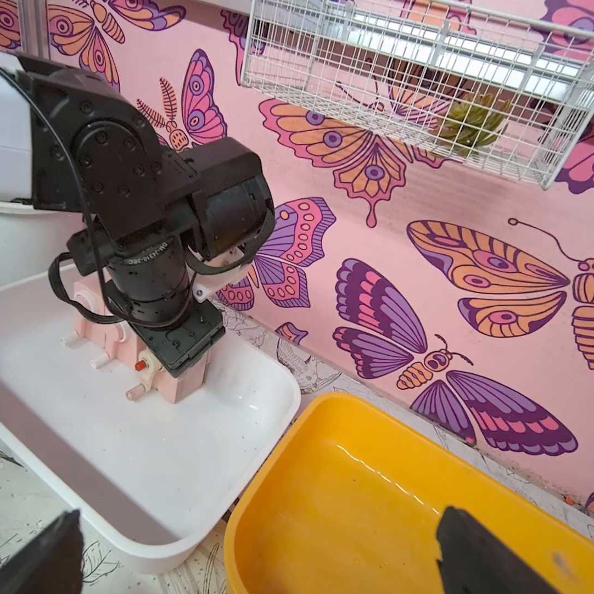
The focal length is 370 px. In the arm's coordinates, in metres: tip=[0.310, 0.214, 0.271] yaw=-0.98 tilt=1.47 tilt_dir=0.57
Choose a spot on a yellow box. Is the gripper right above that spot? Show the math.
Yellow box: at (370, 456)
Where the gripper would land: below the image
Offset right in the image ≈ 0.186 m
Offset up in the image ≈ 0.239 m
Image right, in the arm's axes = (cos(yaw), sin(yaw)) = (cos(-0.98), sin(-0.98)) = (0.557, -0.830)
Image up, in the arm's axes = (-sin(yaw), cos(yaw)) = (0.830, 0.557)
Move = offset right · image right + offset up · image up = 0.186 · (0.557, -0.830) + 0.239 · (0.830, 0.557) = (0.302, -0.021) m
Target = tip + move = (0.310, 0.214) + (0.302, -0.021) = (0.612, 0.193) m
Length of the move = √(0.302² + (-0.021)²) = 0.303 m
Lined up (within 0.02 m)? 0.303 ≥ 0.02, so no
